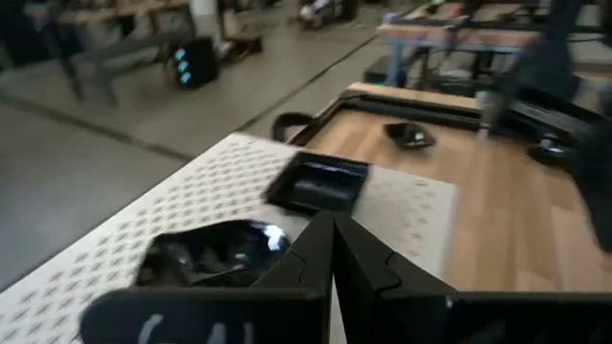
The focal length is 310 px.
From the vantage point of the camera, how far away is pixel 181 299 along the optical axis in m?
0.03

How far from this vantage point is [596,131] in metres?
0.21

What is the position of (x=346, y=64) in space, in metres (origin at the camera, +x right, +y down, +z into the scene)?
(0.495, -1.411, 3.964)

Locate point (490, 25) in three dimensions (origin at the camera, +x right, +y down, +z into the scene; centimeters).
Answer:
(85.5, -70.1, 143.8)

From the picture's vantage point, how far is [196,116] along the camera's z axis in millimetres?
2857

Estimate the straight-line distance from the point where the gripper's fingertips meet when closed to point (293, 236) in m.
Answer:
0.11

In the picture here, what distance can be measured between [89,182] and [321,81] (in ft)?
7.90

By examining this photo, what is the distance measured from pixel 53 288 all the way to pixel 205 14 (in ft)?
17.30

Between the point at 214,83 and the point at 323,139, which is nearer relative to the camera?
the point at 323,139

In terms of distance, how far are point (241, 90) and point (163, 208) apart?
330.5 centimetres

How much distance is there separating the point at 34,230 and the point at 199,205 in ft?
6.64

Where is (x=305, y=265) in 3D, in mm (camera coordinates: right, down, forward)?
(-1, 19, 66)

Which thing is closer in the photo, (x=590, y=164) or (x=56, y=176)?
(x=590, y=164)

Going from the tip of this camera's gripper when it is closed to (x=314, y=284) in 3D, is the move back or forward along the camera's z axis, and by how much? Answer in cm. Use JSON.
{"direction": "back", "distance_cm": 5.0}

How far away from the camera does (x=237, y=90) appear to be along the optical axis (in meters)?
3.36

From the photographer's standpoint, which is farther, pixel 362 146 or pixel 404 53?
pixel 404 53

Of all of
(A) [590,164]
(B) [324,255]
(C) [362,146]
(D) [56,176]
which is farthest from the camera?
(D) [56,176]

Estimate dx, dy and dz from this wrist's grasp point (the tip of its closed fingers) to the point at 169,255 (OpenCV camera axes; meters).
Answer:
(-0.088, 0.026, 0.063)

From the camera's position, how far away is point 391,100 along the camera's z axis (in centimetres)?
76.0

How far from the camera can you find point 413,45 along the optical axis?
5.211 ft

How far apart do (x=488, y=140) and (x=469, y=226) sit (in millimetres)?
270

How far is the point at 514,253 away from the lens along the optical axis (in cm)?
38.2

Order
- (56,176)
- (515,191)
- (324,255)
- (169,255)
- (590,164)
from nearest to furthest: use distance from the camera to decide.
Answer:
(324,255)
(169,255)
(590,164)
(515,191)
(56,176)

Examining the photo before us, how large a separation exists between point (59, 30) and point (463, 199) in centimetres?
392.2

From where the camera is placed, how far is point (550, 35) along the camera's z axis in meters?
0.50

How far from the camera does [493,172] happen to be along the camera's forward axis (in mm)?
523

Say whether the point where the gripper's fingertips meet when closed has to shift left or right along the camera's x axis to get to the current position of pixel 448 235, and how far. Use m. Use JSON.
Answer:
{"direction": "right", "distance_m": 0.085}
